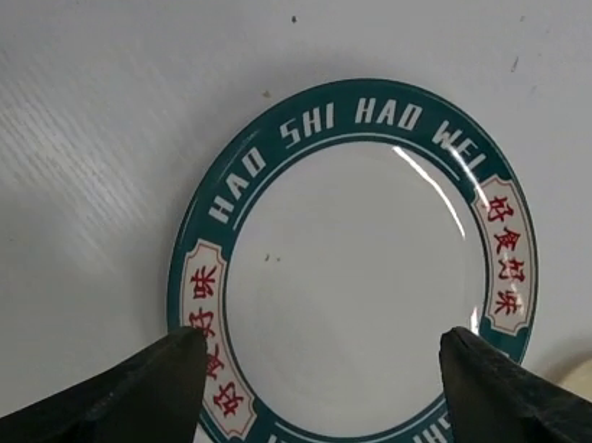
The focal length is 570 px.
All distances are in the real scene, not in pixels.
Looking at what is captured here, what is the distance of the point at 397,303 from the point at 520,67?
0.153 meters

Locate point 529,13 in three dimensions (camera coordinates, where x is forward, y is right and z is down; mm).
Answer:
(320, 132, -117)

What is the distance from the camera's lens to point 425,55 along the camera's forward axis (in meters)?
0.292

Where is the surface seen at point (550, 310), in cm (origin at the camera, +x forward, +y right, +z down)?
(33.1, 15.6, 5.4)

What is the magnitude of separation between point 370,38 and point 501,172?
9.4 cm

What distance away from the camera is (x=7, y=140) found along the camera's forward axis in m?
0.220

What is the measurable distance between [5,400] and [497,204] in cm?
24.3

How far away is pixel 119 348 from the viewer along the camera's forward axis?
0.767ft

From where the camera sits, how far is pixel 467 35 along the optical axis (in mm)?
303

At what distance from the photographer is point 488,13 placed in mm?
309

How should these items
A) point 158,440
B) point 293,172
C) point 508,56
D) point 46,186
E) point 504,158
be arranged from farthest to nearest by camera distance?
point 508,56, point 504,158, point 293,172, point 46,186, point 158,440

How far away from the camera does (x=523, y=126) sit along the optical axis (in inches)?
12.59

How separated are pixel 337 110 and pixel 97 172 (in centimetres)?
10.3

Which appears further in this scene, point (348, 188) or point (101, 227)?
point (348, 188)

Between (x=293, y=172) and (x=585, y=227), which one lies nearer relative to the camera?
(x=293, y=172)

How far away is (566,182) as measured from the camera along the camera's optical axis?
0.335 m

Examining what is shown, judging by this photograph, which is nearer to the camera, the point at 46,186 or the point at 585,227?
the point at 46,186

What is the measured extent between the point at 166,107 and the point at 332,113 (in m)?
0.070

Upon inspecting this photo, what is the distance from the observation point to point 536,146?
32.4cm

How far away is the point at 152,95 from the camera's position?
240 millimetres

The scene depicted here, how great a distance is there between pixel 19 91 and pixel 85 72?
0.025 metres

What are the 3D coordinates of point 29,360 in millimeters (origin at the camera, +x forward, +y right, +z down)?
(222, -103, 54)

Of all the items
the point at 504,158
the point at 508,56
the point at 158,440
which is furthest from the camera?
the point at 508,56
